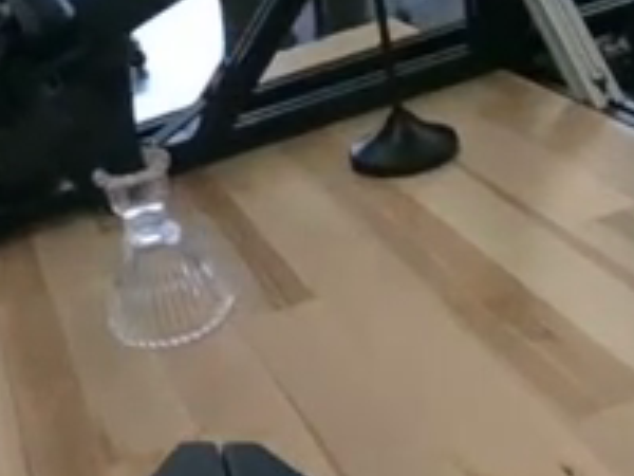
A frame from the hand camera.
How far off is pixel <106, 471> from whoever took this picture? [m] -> 0.452
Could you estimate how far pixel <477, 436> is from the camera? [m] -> 0.439
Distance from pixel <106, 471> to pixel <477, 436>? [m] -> 0.162
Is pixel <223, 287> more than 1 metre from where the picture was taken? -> nope
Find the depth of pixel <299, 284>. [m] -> 0.574
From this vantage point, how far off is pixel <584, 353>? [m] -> 0.478
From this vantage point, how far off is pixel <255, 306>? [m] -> 0.561
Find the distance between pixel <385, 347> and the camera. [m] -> 0.508
